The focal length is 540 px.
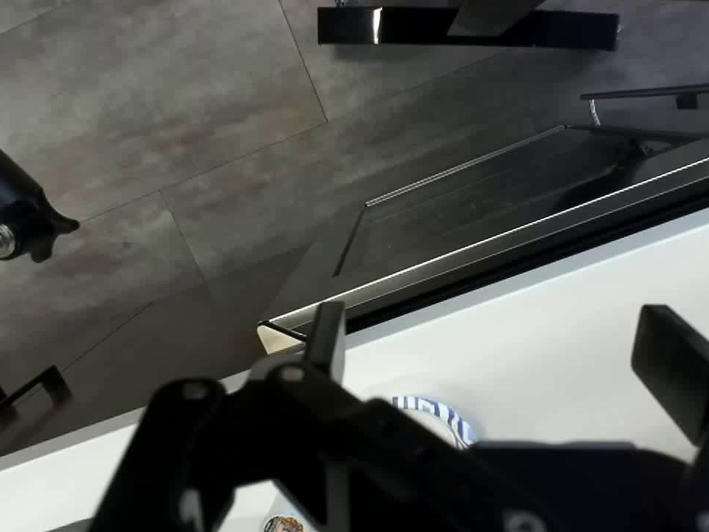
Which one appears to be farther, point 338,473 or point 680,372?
point 680,372

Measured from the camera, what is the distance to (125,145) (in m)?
1.409

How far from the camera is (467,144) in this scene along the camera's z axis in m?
1.314

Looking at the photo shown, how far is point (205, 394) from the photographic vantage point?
0.108 metres

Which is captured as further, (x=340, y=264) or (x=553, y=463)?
(x=340, y=264)

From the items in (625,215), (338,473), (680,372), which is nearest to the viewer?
(338,473)

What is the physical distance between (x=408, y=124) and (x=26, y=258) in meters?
1.089

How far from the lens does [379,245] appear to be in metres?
0.690

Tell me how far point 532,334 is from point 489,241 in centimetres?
9.9

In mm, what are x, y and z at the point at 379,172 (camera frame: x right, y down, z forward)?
(65, -234, 1357)

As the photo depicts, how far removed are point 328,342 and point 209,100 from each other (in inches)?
52.56

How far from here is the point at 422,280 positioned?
54.2 centimetres

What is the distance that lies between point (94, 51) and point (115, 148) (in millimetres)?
229

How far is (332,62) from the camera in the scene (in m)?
1.285

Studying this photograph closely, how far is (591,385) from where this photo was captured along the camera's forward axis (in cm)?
51.2

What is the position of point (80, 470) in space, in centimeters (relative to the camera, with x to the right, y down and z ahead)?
(-29.1, 21.8, 59.7)

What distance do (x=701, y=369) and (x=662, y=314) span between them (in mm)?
23

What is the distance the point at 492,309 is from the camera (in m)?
0.503

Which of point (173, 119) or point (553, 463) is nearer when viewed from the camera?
point (553, 463)

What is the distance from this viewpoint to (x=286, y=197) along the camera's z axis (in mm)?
1406

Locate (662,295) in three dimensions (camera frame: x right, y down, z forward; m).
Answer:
(0.283, 0.027, 0.482)

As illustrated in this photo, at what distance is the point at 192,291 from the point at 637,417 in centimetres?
106.6

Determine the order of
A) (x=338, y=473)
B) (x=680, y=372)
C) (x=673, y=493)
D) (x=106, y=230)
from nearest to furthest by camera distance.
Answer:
(x=673, y=493) < (x=338, y=473) < (x=680, y=372) < (x=106, y=230)
